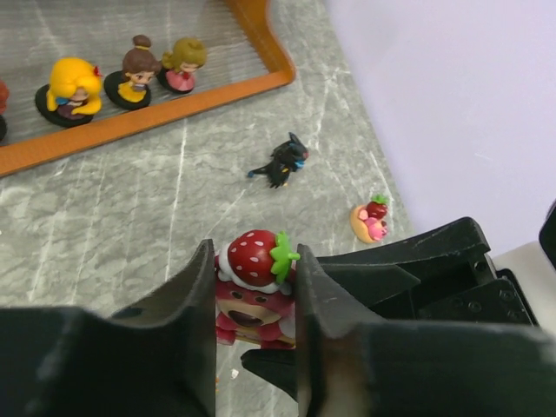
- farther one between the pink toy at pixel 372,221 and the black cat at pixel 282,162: the pink toy
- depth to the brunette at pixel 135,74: 31.6 cm
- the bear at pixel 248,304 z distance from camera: 13.5 cm
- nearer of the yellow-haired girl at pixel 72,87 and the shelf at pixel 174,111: the yellow-haired girl
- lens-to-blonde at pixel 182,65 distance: 36.0 cm
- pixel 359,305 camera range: 7.9 cm
